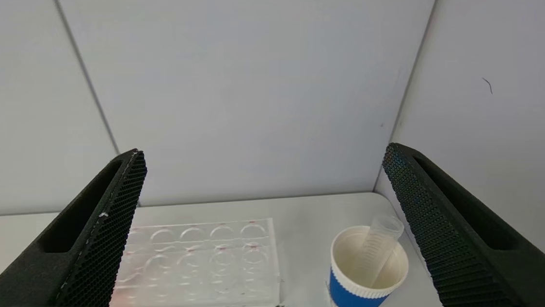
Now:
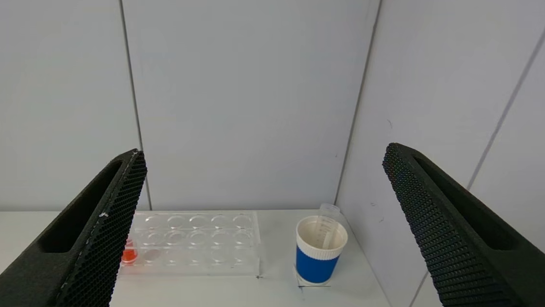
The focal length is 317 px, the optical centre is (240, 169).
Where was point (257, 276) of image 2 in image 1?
[277, 305]
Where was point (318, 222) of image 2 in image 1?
[365, 236]
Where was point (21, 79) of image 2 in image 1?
out of view
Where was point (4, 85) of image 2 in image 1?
out of view
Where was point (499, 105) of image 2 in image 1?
out of view
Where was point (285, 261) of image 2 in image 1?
[314, 278]
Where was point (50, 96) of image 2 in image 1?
out of view
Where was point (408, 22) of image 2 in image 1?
out of view
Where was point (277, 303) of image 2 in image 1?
out of view
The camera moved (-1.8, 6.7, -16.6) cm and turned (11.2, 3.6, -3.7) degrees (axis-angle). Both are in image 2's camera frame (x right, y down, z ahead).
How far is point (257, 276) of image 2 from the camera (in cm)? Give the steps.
Same point in image 1: (277, 305)
Lens distortion: small
Corrected for the turn = (277, 305) rotated by (-11.2, -3.6, 3.7) degrees = (248, 387)
Shift in y = 387 − 276 = 111 px
Pixels from centre = 387 − 169 = 218 px
Depth = (focal length × move down − pixels from centre × move ahead) ÷ shift = (317 × 6.7 − 218 × (-16.6)) ÷ 111 = (2123.9 − (-3618.8)) ÷ 111 = 5742.7 ÷ 111 = 51.7 cm
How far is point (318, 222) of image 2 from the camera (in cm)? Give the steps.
Same point in image 1: (365, 236)
Lens distortion: small
Corrected for the turn = (365, 236) rotated by (-11.2, -3.6, 3.7) degrees = (343, 310)
Shift in y = 310 − 222 = 88 px
Pixels from centre = 310 − 169 = 141 px
Depth = (focal length × move down − pixels from centre × move ahead) ÷ shift = (317 × 6.7 − 141 × (-16.6)) ÷ 88 = (2123.9 − (-2340.6)) ÷ 88 = 4464.5 ÷ 88 = 50.7 cm
